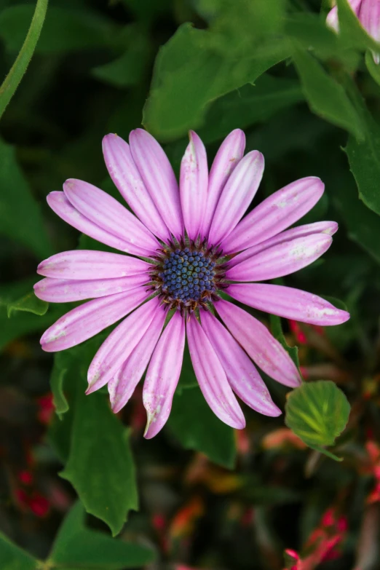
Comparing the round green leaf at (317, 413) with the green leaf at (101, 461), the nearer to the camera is the round green leaf.
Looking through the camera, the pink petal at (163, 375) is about 17 cm away.
